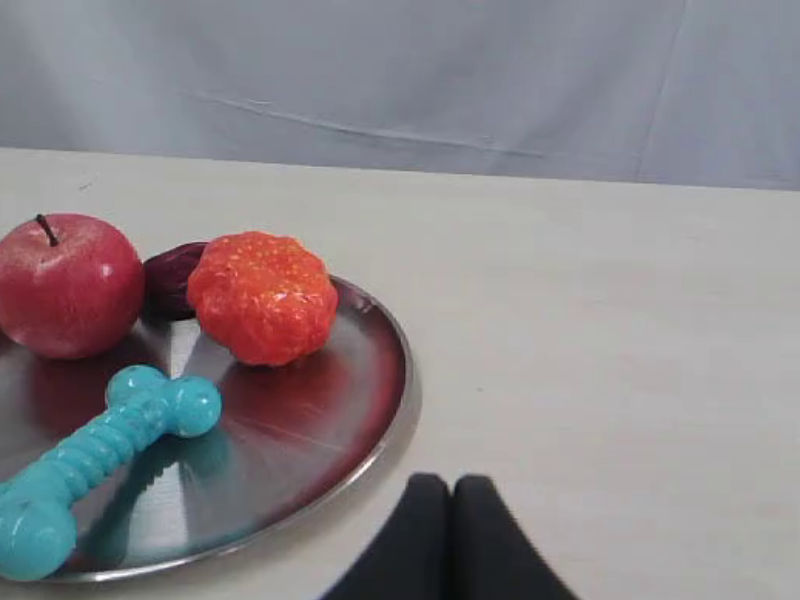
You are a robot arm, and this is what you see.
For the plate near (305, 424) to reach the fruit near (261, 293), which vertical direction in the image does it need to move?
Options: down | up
up
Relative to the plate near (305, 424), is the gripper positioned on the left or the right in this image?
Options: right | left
right
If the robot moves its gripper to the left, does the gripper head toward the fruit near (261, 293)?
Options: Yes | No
Yes
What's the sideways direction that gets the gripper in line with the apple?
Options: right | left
left
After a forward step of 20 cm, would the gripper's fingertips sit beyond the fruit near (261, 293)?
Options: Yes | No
No
